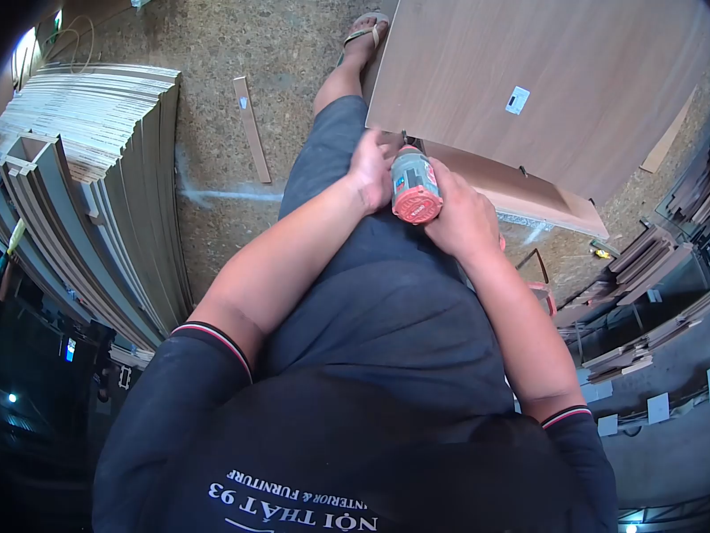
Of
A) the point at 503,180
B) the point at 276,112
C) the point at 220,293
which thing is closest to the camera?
the point at 220,293

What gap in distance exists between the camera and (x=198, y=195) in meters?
1.251

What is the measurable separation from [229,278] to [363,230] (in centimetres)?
19.5

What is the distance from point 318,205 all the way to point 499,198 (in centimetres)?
46.3

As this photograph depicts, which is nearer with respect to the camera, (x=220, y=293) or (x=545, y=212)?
(x=220, y=293)

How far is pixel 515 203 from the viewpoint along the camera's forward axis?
56.4cm

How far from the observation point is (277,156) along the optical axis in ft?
3.516

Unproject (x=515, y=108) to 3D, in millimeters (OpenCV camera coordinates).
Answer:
(260, -264, 341)

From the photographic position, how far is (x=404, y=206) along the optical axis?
0.306 m

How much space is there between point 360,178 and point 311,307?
17.4cm

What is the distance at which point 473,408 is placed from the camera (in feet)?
0.639

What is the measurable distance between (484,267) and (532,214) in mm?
399

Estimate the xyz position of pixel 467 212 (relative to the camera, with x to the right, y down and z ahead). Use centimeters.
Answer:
(13.4, -6.5, 30.4)

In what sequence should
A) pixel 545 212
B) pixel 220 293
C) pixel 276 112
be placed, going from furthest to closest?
1. pixel 276 112
2. pixel 545 212
3. pixel 220 293

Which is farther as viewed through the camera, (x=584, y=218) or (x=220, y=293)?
(x=584, y=218)

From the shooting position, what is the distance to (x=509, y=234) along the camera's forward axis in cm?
141.1

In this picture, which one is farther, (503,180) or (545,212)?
(503,180)

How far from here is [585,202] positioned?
24.73 inches

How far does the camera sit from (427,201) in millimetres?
298

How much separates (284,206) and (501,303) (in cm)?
32.9

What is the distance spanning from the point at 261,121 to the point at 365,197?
2.732 feet

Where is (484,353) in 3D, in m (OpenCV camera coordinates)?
(0.128, 0.087, 0.242)

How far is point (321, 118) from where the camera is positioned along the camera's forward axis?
47.5cm
